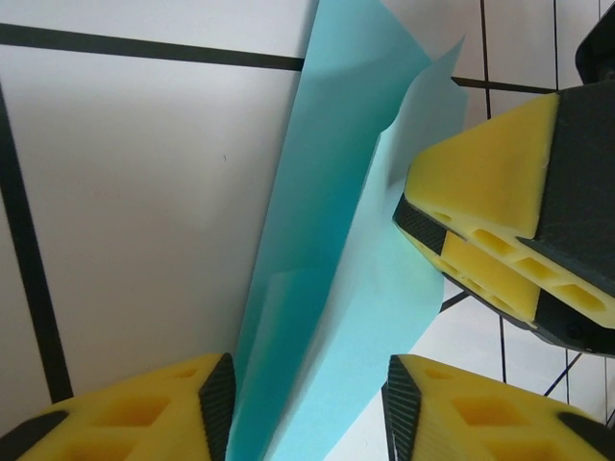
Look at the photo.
<question>Along the approach axis only, how far from the fingertips to the light-blue paper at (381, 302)? Report lengths in centimetres. Format: JSON</question>
<answer>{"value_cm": 4.8}</answer>
<question>Is the arm lined up on the light-blue paper, give or take 1 centimeter? Format: JSON</question>
<answer>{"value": false}</answer>
